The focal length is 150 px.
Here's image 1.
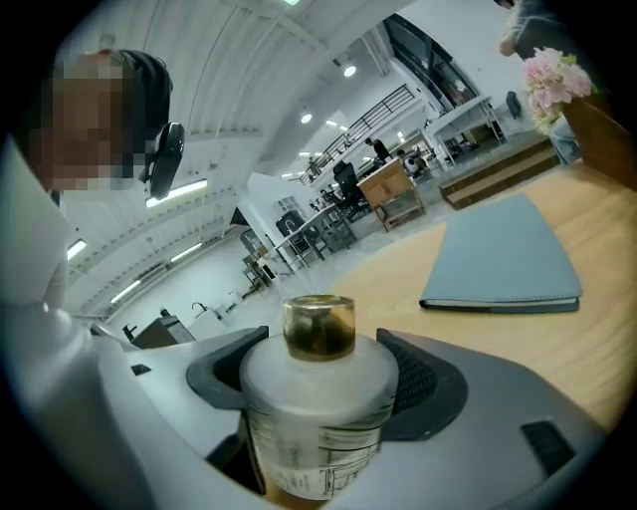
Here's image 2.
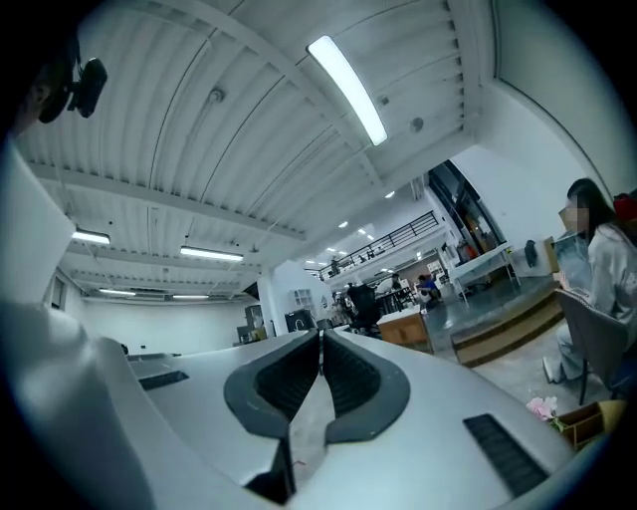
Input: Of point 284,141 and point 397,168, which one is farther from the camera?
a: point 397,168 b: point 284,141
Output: a: point 397,168
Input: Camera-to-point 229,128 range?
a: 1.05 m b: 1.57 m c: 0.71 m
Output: a: 1.05 m
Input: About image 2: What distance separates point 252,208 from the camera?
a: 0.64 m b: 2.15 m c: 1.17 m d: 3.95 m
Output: b: 2.15 m
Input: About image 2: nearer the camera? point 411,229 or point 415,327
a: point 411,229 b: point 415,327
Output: b: point 415,327
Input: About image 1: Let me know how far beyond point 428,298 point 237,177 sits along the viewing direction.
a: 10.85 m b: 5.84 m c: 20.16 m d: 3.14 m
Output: d: 3.14 m
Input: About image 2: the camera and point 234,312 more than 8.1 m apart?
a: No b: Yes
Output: a: No
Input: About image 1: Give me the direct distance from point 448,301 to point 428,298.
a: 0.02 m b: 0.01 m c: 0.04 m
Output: a: 0.02 m
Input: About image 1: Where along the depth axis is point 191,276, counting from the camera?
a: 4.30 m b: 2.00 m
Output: a: 4.30 m
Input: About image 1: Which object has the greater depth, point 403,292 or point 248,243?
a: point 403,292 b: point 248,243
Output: b: point 248,243
